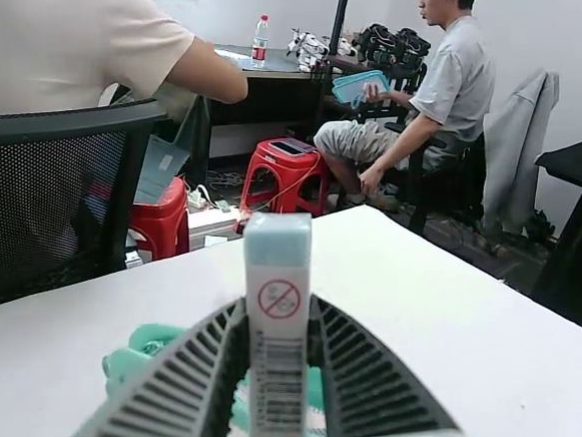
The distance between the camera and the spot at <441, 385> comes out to 426 millimeters.
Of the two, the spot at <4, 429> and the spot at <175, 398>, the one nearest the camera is the spot at <175, 398>.
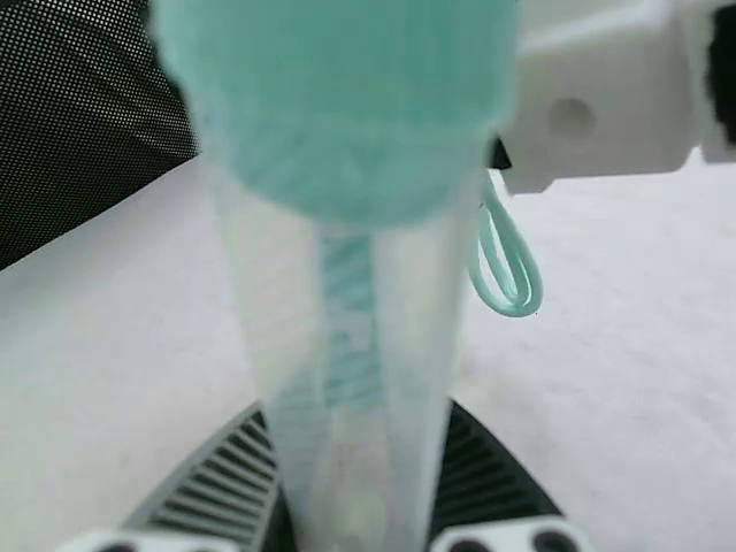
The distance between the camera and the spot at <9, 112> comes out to 469 millimeters.
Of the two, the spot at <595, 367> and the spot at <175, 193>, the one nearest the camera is the spot at <595, 367>.
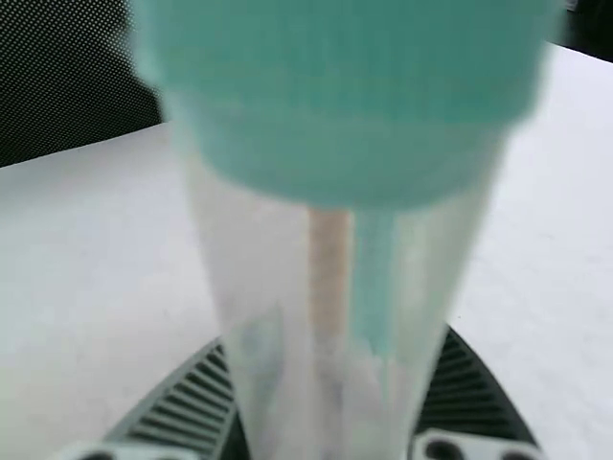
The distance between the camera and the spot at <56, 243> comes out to 348 millimeters.
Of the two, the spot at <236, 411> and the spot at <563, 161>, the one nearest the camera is the spot at <236, 411>.
